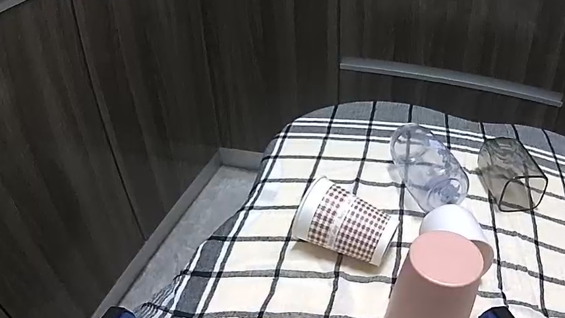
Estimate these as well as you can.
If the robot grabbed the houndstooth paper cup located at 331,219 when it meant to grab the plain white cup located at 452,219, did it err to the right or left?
left
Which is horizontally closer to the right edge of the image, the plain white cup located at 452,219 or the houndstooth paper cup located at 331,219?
the plain white cup
